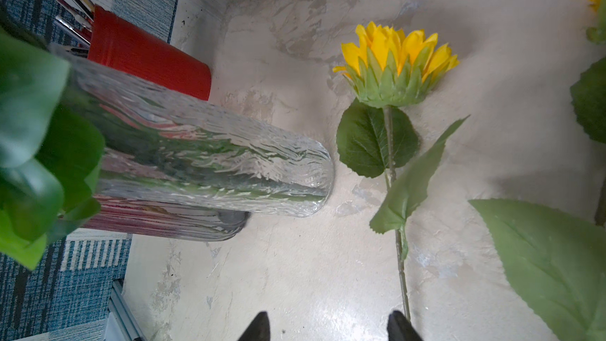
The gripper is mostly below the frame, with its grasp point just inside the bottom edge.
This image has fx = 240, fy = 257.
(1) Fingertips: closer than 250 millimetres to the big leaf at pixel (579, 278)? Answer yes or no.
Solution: Yes.
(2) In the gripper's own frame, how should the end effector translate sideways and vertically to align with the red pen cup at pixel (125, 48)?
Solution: Left by 294 millimetres, up by 110 millimetres.
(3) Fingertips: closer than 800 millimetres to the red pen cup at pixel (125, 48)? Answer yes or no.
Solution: Yes.
